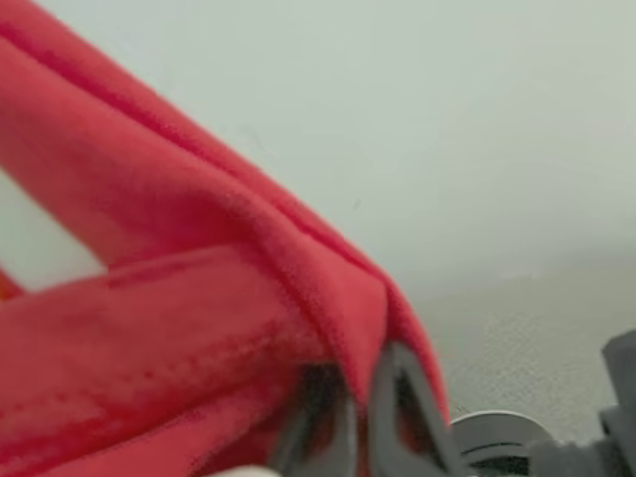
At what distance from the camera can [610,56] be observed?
109.2cm

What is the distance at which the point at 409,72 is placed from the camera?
87.6cm

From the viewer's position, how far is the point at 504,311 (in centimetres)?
75.1

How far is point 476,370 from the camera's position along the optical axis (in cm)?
63.1

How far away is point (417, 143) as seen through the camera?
36.63 inches

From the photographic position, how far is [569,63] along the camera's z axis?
1.043 m

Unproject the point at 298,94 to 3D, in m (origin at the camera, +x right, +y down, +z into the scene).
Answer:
(-0.020, -0.154, 0.796)

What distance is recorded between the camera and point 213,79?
730 millimetres

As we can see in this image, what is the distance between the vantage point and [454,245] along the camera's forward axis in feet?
3.473

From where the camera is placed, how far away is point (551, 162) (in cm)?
111.5
